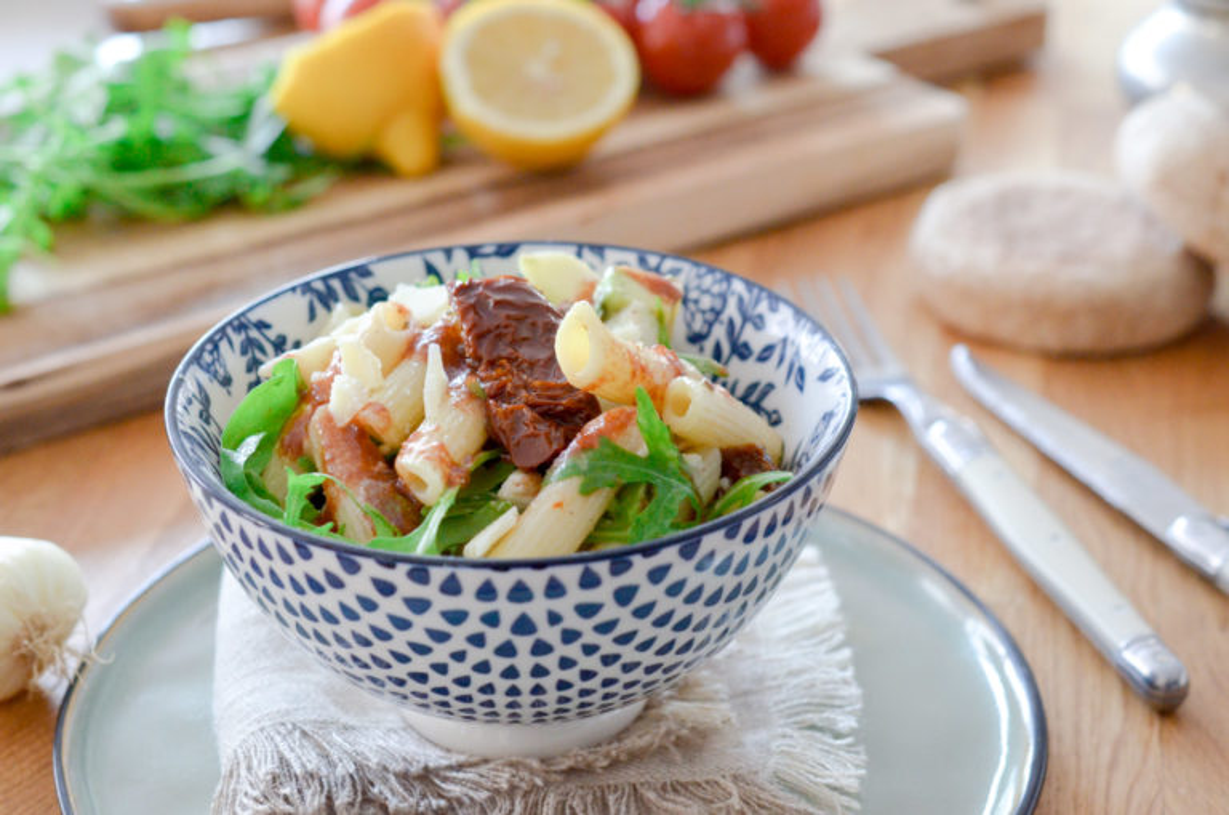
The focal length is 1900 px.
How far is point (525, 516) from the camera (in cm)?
41.0
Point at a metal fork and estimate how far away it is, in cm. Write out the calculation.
Pixel: (1005, 503)
Edge pixels: (807, 282), (1178, 702)
Span in the image = sqrt((1178 - 807)^2 + (702 - 282)^2) = 560 px
Actual span: about 15.3 cm
Depth = focal length * actual span / span in the image = 1900 * 15.3 / 560 = 51.9 cm
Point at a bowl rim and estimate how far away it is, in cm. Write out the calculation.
Pixel: (514, 561)
Edge pixels: (164, 421), (850, 431)
Span in the image = sqrt((850 - 164)^2 + (431 - 421)^2) = 686 px
Actual span: about 14.3 cm
Depth = focal length * actual span / span in the image = 1900 * 14.3 / 686 = 39.6 cm
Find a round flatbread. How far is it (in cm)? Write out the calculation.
Pixel: (1055, 266)
Edge pixels: (914, 237), (1208, 295)
Span in the image = sqrt((1208 - 914)^2 + (295 - 237)^2) = 300 px
Actual span: about 10.5 cm
Depth = focal length * actual span / span in the image = 1900 * 10.5 / 300 = 66.5 cm
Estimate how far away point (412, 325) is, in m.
0.457
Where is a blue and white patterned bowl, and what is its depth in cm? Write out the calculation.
Pixel: (522, 604)
Edge pixels: (220, 546), (824, 493)
Span in the image = sqrt((824 - 220)^2 + (546 - 493)^2) = 606 px
Actual span: about 12.8 cm
Depth = focal length * actual span / span in the image = 1900 * 12.8 / 606 = 40.1 cm
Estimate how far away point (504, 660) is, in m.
0.394
